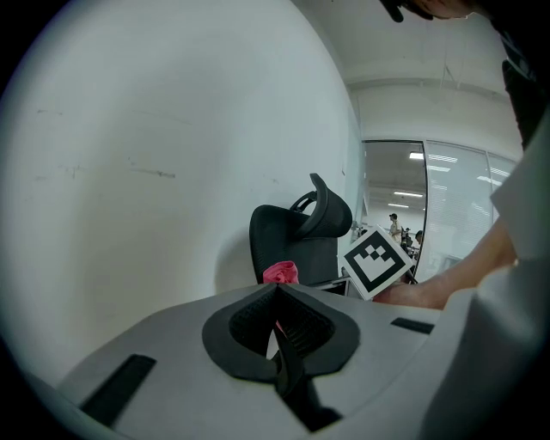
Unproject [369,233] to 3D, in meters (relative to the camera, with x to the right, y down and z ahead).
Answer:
(0.111, 0.017, 0.134)

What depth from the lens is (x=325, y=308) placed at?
0.07 meters

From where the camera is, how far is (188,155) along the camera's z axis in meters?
0.20

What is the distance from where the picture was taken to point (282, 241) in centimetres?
30.1

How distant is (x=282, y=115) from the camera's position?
363 millimetres

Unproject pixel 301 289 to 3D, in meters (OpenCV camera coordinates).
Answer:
(0.020, 0.056, 0.096)

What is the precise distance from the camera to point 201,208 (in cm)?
23.3

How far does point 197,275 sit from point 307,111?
71.3cm

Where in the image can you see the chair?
[296, 236]

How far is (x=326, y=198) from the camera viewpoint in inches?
9.58

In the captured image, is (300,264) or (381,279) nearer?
(381,279)

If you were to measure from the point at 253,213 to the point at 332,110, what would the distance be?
978 mm

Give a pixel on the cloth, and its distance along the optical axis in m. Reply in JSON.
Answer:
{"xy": [281, 274], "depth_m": 0.217}

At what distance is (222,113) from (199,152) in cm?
11.0

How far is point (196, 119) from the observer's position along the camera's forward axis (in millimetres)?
191

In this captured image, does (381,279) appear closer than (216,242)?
Yes

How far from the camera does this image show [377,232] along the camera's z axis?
0.422ft

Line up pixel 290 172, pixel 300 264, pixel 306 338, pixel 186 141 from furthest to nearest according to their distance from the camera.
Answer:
1. pixel 290 172
2. pixel 300 264
3. pixel 186 141
4. pixel 306 338

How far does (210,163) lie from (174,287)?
10.10 inches
